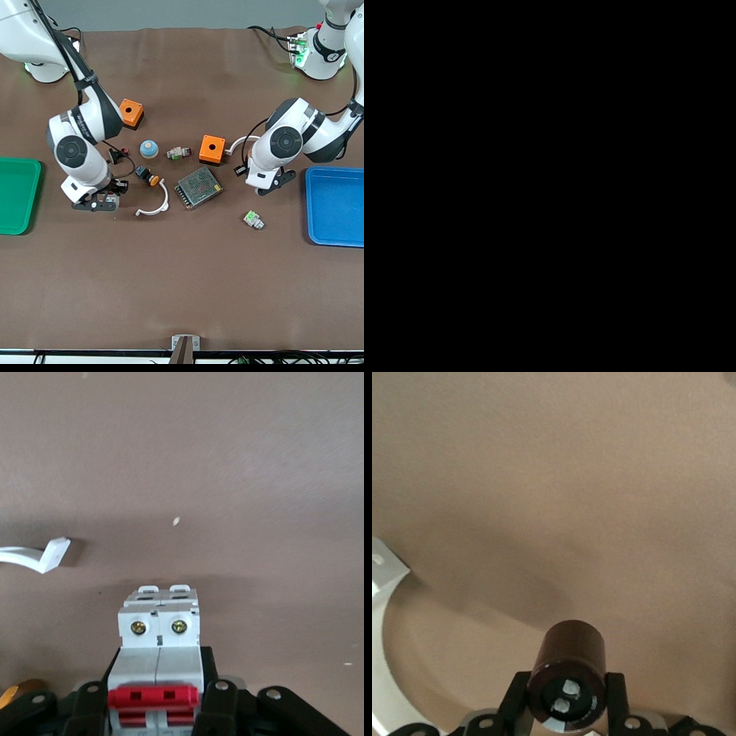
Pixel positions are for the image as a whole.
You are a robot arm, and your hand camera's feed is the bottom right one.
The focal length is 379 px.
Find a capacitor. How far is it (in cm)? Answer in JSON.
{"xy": [567, 673], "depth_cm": 14.2}
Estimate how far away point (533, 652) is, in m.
0.22
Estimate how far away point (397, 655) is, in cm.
22.9
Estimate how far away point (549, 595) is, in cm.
20.4
